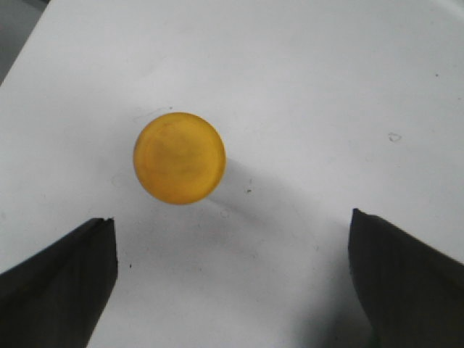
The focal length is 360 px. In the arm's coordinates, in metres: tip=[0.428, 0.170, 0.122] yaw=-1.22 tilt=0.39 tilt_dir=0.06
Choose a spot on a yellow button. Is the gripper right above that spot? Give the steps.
Yellow button: at (179, 152)
Going straight down, the gripper lands at: (206, 213)
Gap right in the picture: about -0.019 m
Gap up in the picture: about 0.035 m
Picture right, in the arm's axes = (cos(yaw), sin(yaw)) = (cos(-1.22), sin(-1.22)) = (0.344, -0.939)
Picture up, in the arm's axes = (-sin(yaw), cos(yaw)) = (0.939, 0.344)
Move = gap right * picture right + gap up * picture up = -0.019 * (0.344, -0.939) + 0.035 * (0.939, 0.344) = (0.026, 0.030) m
New position = tip + move = (0.428, 0.170) + (0.026, 0.030) = (0.454, 0.200) m
Distance to move = sqrt(0.026^2 + 0.030^2) = 0.040 m
Lined up (within 0.02 m)? 0.040 >= 0.02, so no
